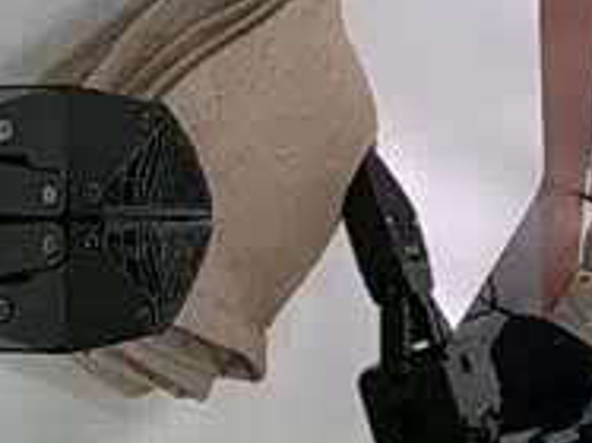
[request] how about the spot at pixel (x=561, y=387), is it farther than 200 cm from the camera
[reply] yes
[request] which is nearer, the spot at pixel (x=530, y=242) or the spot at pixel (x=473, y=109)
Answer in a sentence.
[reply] Of the spot at pixel (x=473, y=109) and the spot at pixel (x=530, y=242), the one nearer the lens is the spot at pixel (x=473, y=109).
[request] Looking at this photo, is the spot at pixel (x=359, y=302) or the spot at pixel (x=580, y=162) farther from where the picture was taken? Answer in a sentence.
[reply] Of the spot at pixel (x=359, y=302) and the spot at pixel (x=580, y=162), the one farther from the camera is the spot at pixel (x=580, y=162).
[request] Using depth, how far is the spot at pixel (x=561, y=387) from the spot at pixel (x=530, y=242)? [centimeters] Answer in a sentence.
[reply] The real-world distance between the spot at pixel (x=561, y=387) and the spot at pixel (x=530, y=242) is approximately 102 cm.
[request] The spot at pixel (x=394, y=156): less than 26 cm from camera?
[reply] no
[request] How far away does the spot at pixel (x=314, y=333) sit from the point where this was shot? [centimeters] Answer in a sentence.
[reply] From the lens, the spot at pixel (x=314, y=333) is about 57 cm away.
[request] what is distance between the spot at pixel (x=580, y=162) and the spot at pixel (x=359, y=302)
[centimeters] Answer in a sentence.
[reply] Measured point to point, the spot at pixel (x=580, y=162) and the spot at pixel (x=359, y=302) are 460 cm apart.
